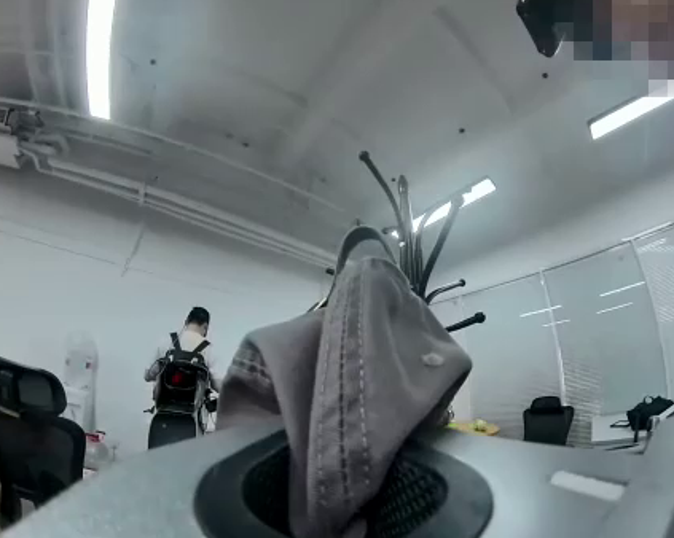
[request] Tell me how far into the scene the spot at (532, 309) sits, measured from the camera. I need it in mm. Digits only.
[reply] 2323
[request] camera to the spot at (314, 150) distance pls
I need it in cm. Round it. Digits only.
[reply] 292
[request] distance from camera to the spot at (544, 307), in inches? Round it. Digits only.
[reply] 88
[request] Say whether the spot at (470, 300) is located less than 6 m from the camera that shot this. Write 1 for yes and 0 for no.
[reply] 1
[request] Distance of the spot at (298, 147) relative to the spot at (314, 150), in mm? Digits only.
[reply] 204
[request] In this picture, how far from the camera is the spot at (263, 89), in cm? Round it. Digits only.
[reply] 220
